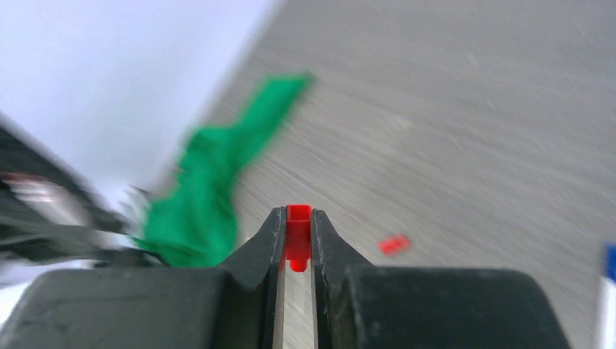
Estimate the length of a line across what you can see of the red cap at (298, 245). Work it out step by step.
Physical span ~ 3.1 cm
Edges: (298, 204), (298, 272)
Apparent span = 272 - 204 = 68 px
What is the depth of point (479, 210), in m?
0.361
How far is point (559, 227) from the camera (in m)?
0.317
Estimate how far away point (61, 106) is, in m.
0.570
